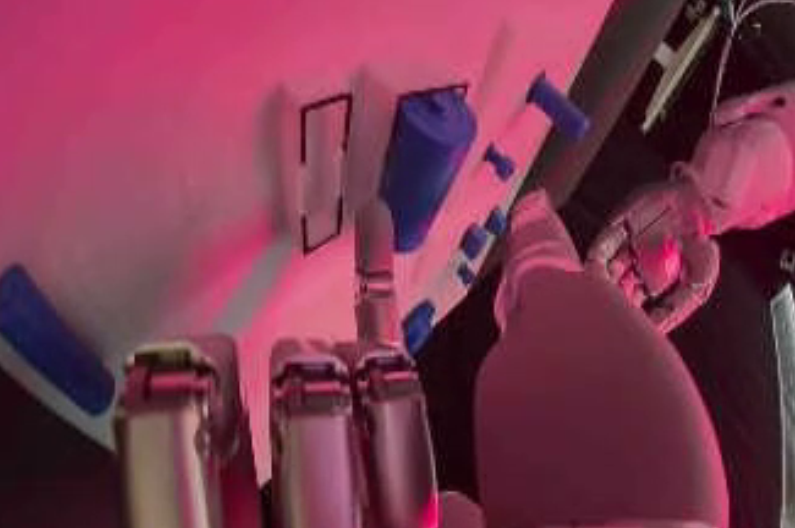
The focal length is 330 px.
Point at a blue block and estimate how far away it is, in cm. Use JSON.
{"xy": [426, 160], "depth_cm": 11.4}
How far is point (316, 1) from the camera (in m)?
0.08
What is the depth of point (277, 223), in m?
0.12
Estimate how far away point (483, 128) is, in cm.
19.2
